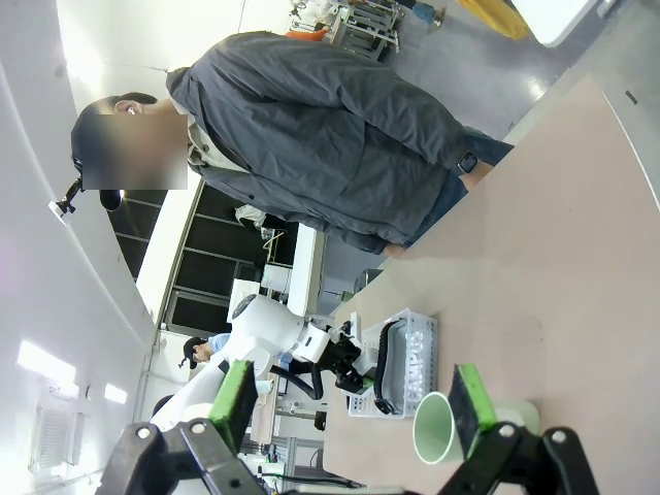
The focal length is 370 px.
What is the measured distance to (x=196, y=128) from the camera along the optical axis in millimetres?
791

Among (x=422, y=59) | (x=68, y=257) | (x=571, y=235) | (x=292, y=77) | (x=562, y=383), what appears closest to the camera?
(x=562, y=383)

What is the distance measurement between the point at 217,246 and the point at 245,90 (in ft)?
18.403

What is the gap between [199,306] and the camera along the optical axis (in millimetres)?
5794

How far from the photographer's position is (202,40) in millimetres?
3822

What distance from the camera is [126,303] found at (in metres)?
4.149

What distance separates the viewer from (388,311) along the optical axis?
0.966m

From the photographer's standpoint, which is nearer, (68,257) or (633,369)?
(633,369)

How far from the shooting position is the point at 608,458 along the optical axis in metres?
0.285

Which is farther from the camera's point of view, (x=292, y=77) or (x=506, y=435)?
(x=292, y=77)

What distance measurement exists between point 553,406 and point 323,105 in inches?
26.18

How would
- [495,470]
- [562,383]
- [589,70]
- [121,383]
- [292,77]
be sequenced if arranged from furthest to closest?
[121,383] → [589,70] → [292,77] → [562,383] → [495,470]

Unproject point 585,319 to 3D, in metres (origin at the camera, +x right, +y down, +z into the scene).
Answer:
(0.315, 0.079, 0.382)

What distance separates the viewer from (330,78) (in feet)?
2.109

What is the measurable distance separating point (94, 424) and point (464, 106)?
4545 mm

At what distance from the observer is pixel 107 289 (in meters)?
3.449

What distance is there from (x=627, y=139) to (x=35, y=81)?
2422 mm

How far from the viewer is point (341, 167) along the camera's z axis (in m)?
0.777

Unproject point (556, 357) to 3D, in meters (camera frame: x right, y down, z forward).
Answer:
(0.294, 0.133, 0.413)

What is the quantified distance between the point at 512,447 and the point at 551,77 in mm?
1981

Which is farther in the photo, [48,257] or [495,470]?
[48,257]

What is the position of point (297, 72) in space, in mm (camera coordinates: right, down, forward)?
(-62, -345, 650)

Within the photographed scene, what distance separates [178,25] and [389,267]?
424.0 centimetres
